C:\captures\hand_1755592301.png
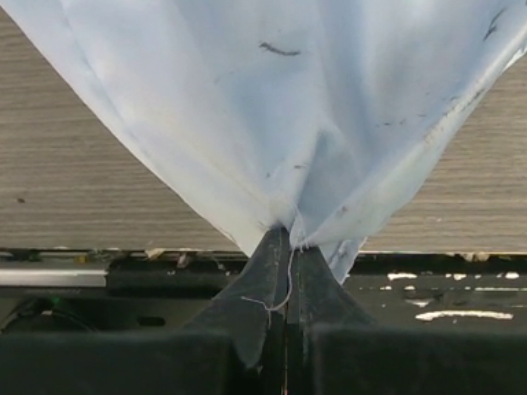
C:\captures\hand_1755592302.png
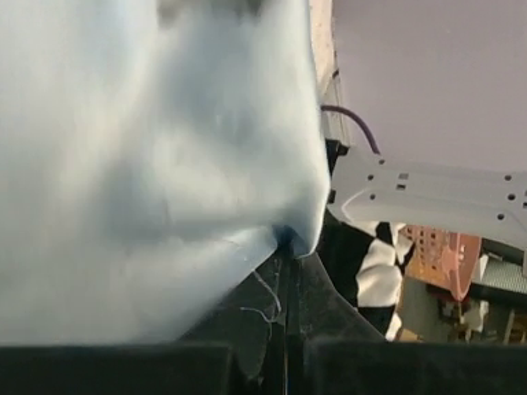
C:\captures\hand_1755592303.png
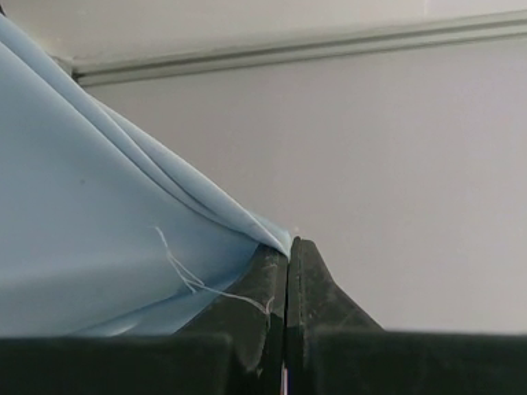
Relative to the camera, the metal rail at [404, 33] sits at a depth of 0.805 meters.
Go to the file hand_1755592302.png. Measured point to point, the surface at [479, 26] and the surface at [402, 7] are 0.103 meters apart.
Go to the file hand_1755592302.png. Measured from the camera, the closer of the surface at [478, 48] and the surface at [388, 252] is the surface at [478, 48].
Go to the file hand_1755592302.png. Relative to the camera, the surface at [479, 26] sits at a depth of 0.663 meters.
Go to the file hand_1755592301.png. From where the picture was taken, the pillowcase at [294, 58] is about 0.236 meters away.
